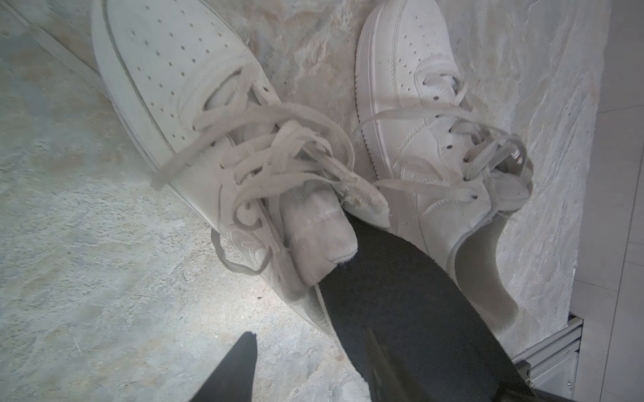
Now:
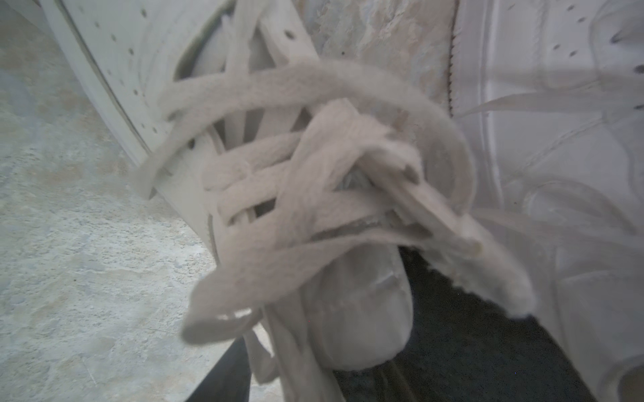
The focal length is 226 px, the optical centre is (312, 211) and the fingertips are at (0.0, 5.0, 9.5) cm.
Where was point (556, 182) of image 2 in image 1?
[411, 159]
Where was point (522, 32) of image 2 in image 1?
[387, 76]
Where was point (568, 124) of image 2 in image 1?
[412, 126]
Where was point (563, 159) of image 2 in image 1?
[413, 146]
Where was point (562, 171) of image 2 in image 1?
[413, 152]
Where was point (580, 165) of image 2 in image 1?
[419, 148]
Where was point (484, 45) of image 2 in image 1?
[370, 82]
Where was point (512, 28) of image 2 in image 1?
[383, 74]
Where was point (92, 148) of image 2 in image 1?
[94, 142]
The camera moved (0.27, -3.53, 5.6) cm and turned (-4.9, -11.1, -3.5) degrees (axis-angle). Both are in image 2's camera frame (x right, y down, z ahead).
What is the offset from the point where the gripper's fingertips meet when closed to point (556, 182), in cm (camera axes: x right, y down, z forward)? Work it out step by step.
In image 1: (411, 159)
Lens distortion: small
Without the rotation = (411, 159) rotated by (4.9, 11.1, 3.5) degrees = (476, 139)
Parallax in x = 476 − 556 = -80 px
Pixels from centre = 476 − 312 = 164 px
Depth = (focal length × move right − pixels from centre × move ahead) / parallax = (226 × 0.27 − 164 × 5.6) / (-80) = (61.02 − 918.4) / (-80) = -857.38 / (-80) = 10.7 cm
Right of the camera = (x − centre x) × depth / focal length = (556 − 312) × 10.7 / 226 = 11.6 cm
Down from the camera = (y − centre y) × depth / focal length = (182 − 211) × 10.7 / 226 = -1.4 cm
Offset = (right, down, depth) − fingertips = (11.6, -1.4, 10.7) − (0.0, 5.0, 9.5) = (11.6, -6.4, 1.2) cm
Would closing now pinch that exact spot? no
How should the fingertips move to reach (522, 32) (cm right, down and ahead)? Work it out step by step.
In image 1: (387, 76)
Lens distortion: small
Without the rotation = (387, 76) rotated by (4.9, 11.1, 3.5) degrees = (457, 40)
Parallax in x = 457 − 522 = -65 px
Pixels from centre = 457 − 312 = 145 px
Depth = (focal length × move right − pixels from centre × move ahead) / parallax = (226 × 0.27 − 145 × 5.6) / (-65) = (61.02 − 812) / (-65) = -750.98 / (-65) = 11.6 cm
Right of the camera ≈ 10.8 cm
Down from the camera ≈ -8.6 cm
Offset = (right, down, depth) − fingertips = (10.8, -8.6, 11.6) − (0.0, 5.0, 9.5) = (10.8, -13.6, 2.1) cm
Would closing now pinch that exact spot? no
